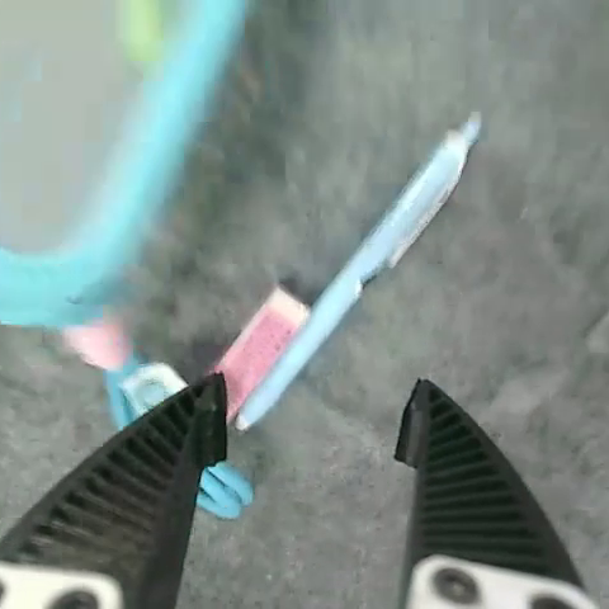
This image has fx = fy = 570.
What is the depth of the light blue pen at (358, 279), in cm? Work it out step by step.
Actual size ≈ 14.7 cm
Opposite edges: (241, 430), (481, 122)
Size in the image = √((481 − 241)² + (430 − 122)²) = 390 px
Depth = focal length × actual size / size in the image = 570 × 14.7 / 390 = 21.5 cm
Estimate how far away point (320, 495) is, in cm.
23.5
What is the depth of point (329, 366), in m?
0.224
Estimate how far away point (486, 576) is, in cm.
7.4
